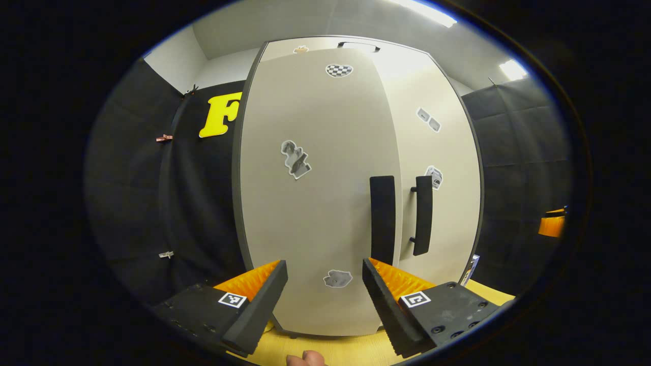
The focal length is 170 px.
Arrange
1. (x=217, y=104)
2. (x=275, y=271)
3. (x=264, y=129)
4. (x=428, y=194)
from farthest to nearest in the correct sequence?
1. (x=217, y=104)
2. (x=264, y=129)
3. (x=428, y=194)
4. (x=275, y=271)

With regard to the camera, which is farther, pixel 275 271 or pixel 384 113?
pixel 384 113

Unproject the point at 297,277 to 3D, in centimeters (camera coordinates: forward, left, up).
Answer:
(23.8, 4.8, -18.4)

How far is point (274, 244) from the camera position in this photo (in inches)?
9.50

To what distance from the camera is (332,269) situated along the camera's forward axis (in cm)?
23.7

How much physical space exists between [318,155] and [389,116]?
15.2 centimetres

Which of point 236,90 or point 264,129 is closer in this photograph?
point 264,129

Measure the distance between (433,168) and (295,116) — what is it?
0.269m

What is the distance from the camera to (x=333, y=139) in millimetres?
247

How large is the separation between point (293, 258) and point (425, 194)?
0.236 meters

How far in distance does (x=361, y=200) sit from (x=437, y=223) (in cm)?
16.8

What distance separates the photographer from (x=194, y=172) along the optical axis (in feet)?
2.092

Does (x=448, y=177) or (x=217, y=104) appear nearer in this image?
(x=448, y=177)

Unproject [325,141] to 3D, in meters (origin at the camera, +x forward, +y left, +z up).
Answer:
(0.247, -0.002, 0.077)

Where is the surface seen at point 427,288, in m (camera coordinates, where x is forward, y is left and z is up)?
(0.073, -0.071, -0.081)

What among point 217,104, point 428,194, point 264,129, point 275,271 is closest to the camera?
point 275,271

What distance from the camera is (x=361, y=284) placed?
0.231 metres

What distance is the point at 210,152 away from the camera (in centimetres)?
67.0

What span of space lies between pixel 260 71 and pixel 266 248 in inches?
16.12

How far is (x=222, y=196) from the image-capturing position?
0.682m

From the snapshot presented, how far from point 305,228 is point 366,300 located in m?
0.203

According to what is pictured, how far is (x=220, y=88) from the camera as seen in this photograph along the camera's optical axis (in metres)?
0.710

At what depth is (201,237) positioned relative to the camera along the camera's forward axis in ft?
2.062
